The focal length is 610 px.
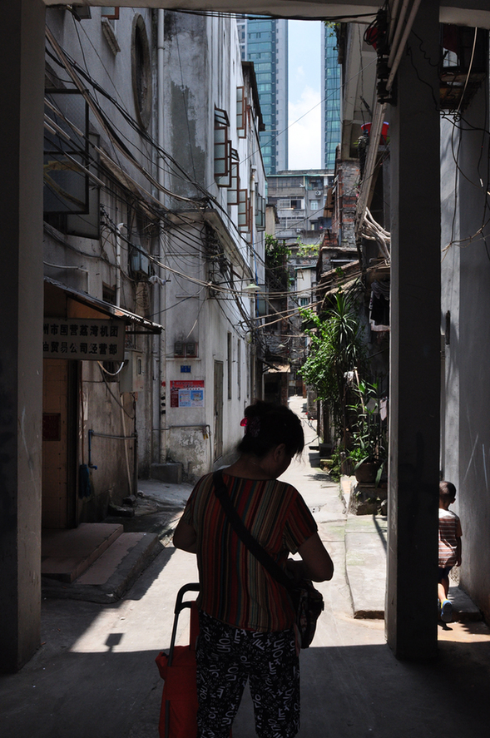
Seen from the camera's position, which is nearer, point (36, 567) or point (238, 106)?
point (36, 567)

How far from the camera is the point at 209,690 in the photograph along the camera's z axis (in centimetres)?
241

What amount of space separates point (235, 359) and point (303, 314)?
4.36m

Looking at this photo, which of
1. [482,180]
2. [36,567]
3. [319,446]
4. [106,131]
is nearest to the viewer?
[36,567]

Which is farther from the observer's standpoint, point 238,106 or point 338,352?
point 238,106

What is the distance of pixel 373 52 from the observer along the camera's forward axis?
9172mm

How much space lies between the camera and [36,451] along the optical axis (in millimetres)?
4176

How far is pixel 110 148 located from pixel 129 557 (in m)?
6.26

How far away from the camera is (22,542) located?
393 cm

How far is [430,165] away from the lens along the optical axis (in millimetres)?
4246

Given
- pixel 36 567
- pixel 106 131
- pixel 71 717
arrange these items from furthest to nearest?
pixel 106 131 → pixel 36 567 → pixel 71 717

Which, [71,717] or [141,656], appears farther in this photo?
[141,656]

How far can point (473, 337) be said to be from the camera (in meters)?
5.55

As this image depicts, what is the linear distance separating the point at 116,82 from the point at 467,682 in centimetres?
981

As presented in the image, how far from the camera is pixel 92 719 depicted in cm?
339

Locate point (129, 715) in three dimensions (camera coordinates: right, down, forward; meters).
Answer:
(-0.65, 1.95, 3.43)

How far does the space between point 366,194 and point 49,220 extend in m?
4.40

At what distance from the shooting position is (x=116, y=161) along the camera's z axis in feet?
32.4

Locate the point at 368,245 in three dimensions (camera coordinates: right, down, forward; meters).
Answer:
(2.51, -2.51, 12.44)

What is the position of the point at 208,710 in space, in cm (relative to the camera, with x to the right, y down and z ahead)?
(-15, 136, 242)

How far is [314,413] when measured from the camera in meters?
30.5

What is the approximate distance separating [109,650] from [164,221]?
876 centimetres

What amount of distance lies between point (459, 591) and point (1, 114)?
5437 mm
